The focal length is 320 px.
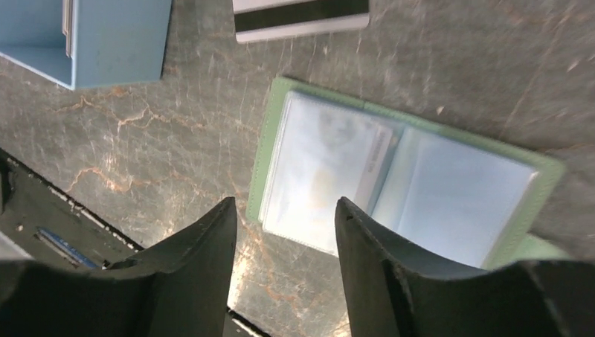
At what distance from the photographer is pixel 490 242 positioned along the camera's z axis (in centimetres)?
17.5

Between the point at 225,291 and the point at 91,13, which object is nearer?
the point at 225,291

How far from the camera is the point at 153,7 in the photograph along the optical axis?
198 millimetres

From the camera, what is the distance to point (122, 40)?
185 mm

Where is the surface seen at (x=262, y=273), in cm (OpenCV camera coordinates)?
(-2.7, 8.3, 25.3)

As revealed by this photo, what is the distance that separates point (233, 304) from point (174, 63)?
0.201 metres

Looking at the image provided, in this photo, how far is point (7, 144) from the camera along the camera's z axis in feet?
1.141

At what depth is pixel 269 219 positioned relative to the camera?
212 mm

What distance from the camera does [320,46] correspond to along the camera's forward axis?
18.8cm

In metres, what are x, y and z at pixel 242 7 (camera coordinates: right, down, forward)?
(-0.035, -0.101, 0.200)

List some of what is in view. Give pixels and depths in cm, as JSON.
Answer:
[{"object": "card holder", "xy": [392, 184], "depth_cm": 18.5}]

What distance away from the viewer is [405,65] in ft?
0.572

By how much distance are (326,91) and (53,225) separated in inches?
13.80

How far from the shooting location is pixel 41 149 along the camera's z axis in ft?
1.065

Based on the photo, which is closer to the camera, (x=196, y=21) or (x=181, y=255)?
(x=181, y=255)

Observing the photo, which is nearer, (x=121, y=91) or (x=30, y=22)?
(x=30, y=22)

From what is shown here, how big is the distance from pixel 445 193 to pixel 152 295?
0.528ft

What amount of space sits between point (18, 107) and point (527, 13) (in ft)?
1.407
